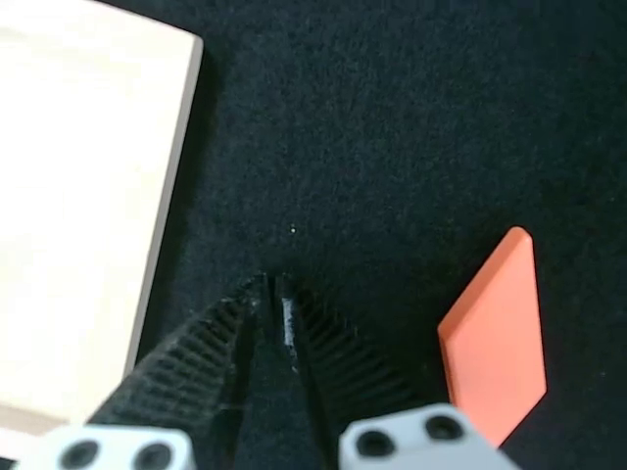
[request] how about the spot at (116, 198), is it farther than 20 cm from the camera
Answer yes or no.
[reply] No.
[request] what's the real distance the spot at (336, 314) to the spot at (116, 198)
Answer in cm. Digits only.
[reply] 6.3
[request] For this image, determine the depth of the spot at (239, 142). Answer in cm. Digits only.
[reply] 11.0
